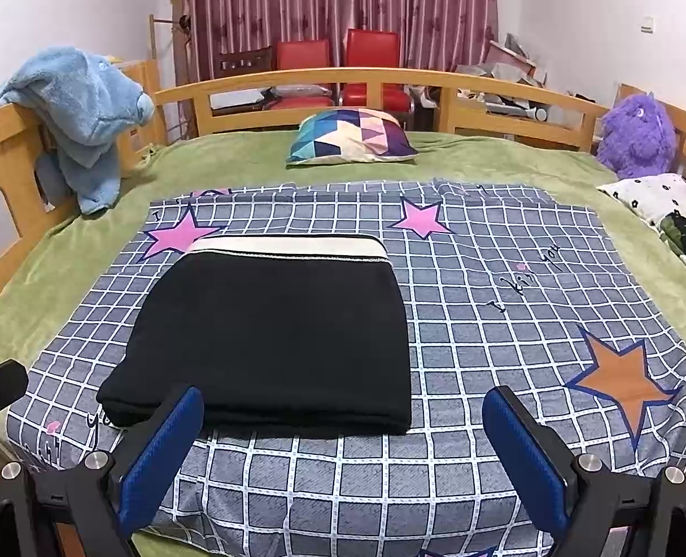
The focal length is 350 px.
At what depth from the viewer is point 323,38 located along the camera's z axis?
2.04 meters

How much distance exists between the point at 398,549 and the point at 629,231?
2.986 feet

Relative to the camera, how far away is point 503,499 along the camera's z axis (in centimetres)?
24.8

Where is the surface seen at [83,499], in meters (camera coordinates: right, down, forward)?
(-0.060, 0.050, 0.051)

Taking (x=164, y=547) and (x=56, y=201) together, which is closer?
(x=164, y=547)

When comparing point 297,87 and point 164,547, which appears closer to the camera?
point 164,547

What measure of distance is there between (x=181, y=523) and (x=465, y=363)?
14.18 inches

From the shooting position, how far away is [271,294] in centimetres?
40.3

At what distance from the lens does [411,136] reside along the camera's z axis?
1156 millimetres

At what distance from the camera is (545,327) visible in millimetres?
421

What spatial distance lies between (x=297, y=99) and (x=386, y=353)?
195.0 centimetres

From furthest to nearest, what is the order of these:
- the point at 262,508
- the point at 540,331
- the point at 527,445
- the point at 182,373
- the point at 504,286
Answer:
1. the point at 504,286
2. the point at 540,331
3. the point at 182,373
4. the point at 262,508
5. the point at 527,445

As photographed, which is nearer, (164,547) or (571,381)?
(164,547)

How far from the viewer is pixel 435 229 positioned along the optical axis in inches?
24.96

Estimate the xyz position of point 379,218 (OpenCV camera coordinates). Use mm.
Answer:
(70, -117, 666)

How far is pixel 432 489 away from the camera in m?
0.26

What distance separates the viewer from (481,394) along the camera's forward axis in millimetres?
345

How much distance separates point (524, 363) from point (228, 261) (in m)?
0.40

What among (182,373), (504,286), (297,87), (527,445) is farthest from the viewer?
(297,87)

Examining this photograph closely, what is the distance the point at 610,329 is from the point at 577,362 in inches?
4.38

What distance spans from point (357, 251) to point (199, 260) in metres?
0.22

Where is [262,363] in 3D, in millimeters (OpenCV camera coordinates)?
(-79, 83, 329)

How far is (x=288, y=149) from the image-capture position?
1048 millimetres
